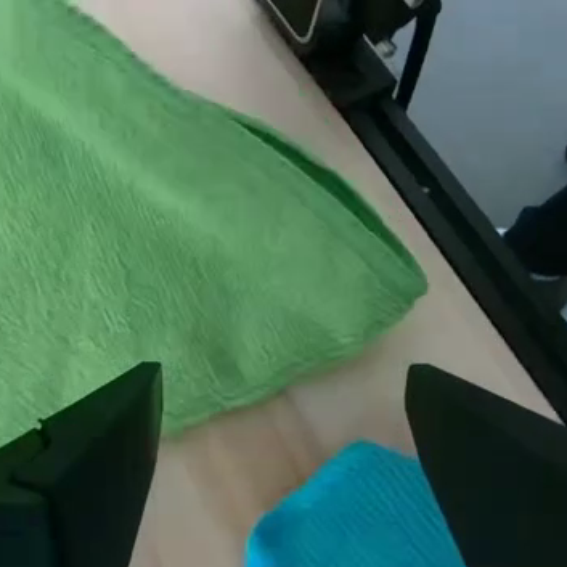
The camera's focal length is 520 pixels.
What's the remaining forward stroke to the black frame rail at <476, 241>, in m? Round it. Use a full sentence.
Measured along the approach axis, the fingertips are short of the black frame rail at <476, 241> by 0.06 m.
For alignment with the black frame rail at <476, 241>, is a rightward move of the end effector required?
yes
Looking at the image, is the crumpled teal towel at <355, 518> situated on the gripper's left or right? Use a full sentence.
With the gripper as reference, the crumpled teal towel at <355, 518> sits to the right.
